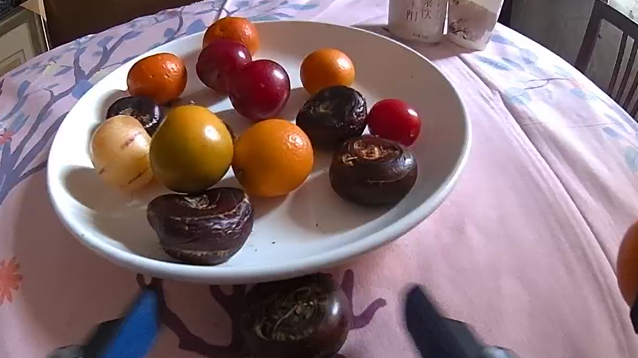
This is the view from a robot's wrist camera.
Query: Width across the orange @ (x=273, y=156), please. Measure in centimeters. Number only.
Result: 3.7
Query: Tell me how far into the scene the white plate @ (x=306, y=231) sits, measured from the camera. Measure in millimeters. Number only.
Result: 146
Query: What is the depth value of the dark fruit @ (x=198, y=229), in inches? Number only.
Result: 4.7
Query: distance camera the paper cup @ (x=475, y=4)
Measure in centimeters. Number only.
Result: 25.4
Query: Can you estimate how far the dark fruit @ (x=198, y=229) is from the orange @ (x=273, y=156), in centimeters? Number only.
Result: 4.7
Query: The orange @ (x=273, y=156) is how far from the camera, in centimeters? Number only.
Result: 14.3
